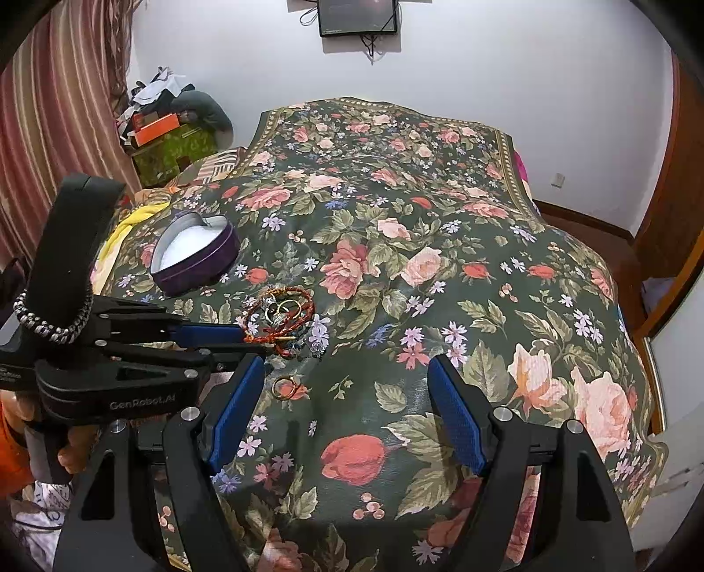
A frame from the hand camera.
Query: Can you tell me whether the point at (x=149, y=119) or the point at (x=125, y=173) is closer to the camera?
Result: the point at (x=149, y=119)
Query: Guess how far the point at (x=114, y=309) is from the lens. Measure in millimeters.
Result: about 142 mm
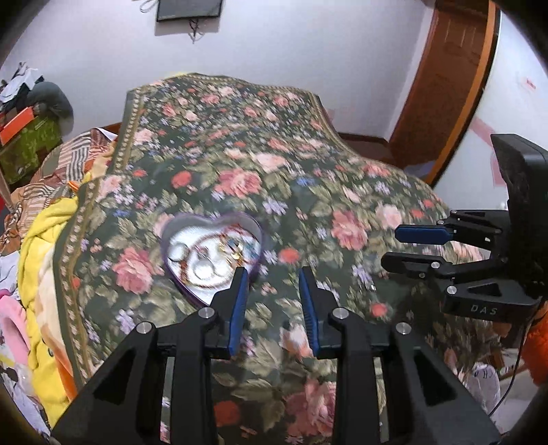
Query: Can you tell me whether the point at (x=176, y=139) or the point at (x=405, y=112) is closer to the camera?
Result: the point at (x=176, y=139)
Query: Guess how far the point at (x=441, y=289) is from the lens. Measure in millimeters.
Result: about 97 mm
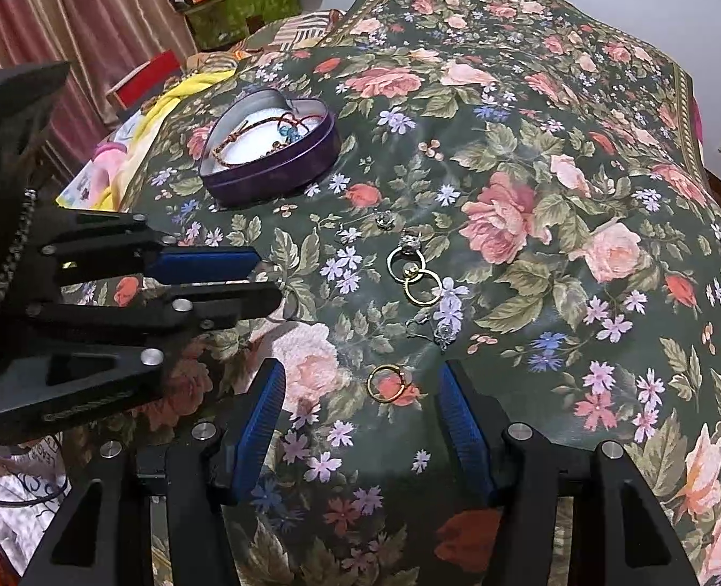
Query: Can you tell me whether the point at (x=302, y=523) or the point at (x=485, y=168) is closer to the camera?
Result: the point at (x=302, y=523)
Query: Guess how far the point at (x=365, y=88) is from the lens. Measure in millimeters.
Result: about 231 mm
